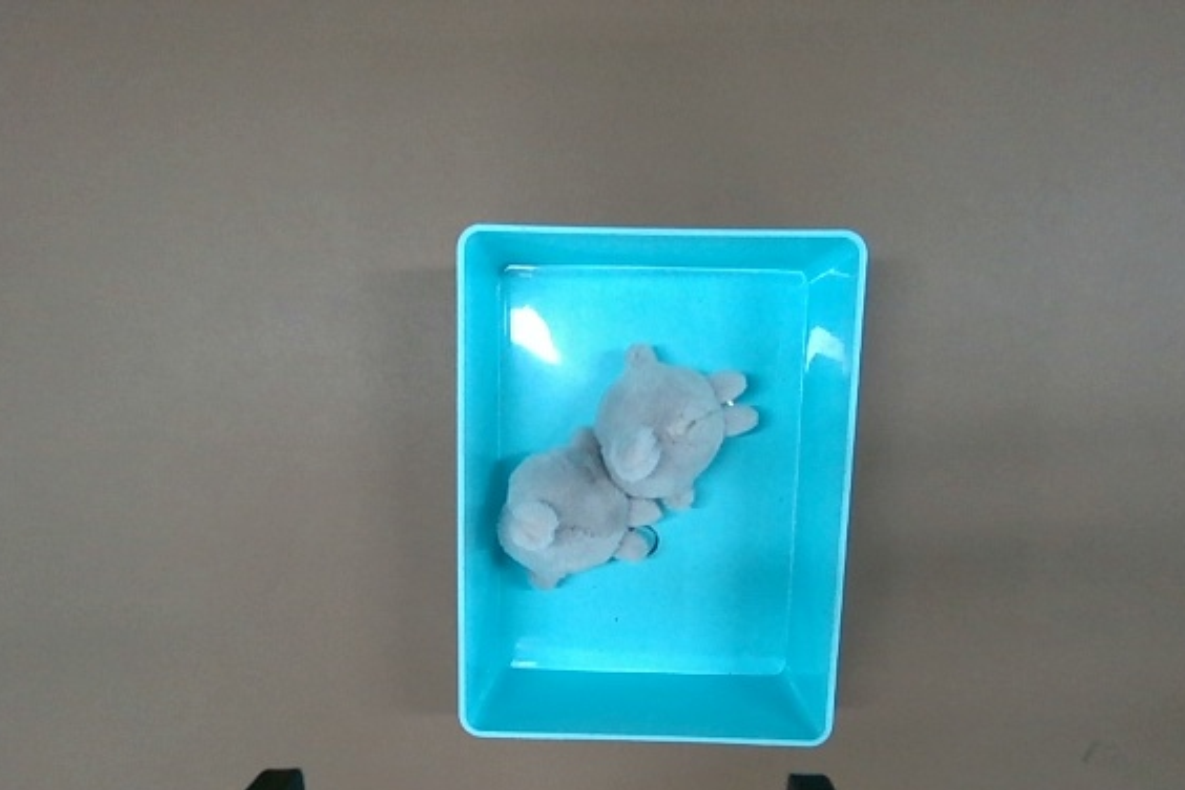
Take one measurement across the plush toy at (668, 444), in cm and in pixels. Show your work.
True size: about 8.6 cm
Edges: (653, 497), (691, 370)
Size in pixels = sqrt((691 - 653)^2 + (497 - 370)^2) = 133 px
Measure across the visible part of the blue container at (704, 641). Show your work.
True size: about 32.4 cm
Edges: (653, 737), (663, 229)
Size in pixels = sqrt((663 - 653)^2 + (737 - 229)^2) = 508 px
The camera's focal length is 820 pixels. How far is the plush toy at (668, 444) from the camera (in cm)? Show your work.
Depth = focal length * true size / size in pixels = 820 * 8.6 / 133 = 53.0 cm
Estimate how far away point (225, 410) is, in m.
0.60
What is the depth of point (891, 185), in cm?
56.4
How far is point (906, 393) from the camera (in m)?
0.59
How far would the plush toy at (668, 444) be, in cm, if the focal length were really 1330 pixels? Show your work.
Depth = focal length * true size / size in pixels = 1330 * 8.6 / 133 = 86.0 cm
